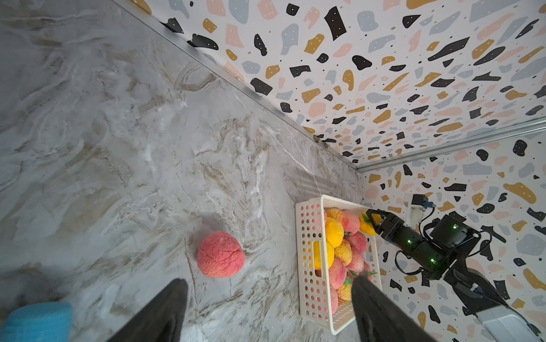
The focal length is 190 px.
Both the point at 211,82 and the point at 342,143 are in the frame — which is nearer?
the point at 211,82

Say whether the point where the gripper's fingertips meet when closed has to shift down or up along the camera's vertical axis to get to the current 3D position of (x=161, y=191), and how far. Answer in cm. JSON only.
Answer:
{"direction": "up", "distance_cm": 3.2}

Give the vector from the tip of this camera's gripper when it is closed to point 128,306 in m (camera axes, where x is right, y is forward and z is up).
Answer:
(-0.160, 0.122, -0.086)

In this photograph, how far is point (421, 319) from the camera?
27.24 inches

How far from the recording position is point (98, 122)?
0.227 meters

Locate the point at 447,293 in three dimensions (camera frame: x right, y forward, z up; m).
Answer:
(0.613, 0.658, -0.371)

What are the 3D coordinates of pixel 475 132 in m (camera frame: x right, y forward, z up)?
(0.691, 0.643, 0.143)

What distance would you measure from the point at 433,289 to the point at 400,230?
1.283ft

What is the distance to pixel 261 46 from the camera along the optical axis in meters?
0.363

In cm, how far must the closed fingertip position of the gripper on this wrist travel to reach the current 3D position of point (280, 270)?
33.4

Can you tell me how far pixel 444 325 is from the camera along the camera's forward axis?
25.59 inches

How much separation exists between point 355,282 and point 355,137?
2.201 ft

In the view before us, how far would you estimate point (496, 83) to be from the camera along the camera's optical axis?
45.1 centimetres

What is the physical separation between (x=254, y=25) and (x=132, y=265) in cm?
38.0

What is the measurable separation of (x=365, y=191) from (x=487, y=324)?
57.8cm

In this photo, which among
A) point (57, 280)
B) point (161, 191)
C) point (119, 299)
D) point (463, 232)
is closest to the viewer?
point (57, 280)

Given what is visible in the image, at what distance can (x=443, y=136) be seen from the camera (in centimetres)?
66.7

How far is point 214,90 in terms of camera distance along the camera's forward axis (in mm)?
358

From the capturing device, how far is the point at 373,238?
61.5 centimetres

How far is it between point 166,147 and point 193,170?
0.049 metres

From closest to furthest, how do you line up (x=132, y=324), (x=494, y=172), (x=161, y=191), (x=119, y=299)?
(x=132, y=324) < (x=119, y=299) < (x=161, y=191) < (x=494, y=172)

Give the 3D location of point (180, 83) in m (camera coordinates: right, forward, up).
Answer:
(-0.145, 0.311, 0.142)

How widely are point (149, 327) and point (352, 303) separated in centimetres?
8.7

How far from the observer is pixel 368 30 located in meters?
0.336

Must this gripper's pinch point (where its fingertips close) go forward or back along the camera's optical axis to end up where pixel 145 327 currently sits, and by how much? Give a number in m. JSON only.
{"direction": "back", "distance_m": 0.030}

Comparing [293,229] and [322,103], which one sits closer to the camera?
[293,229]

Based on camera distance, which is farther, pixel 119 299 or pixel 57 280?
pixel 119 299
